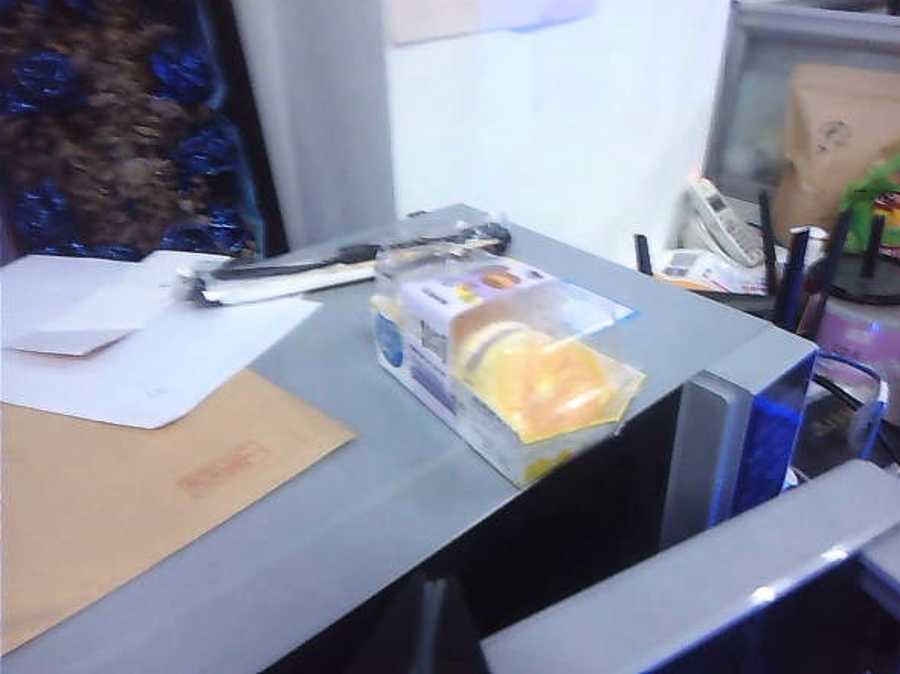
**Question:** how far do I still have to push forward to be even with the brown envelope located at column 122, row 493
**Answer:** about 14.3 cm

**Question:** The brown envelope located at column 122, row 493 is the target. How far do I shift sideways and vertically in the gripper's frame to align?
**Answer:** left: 14.4 cm, down: 12.1 cm

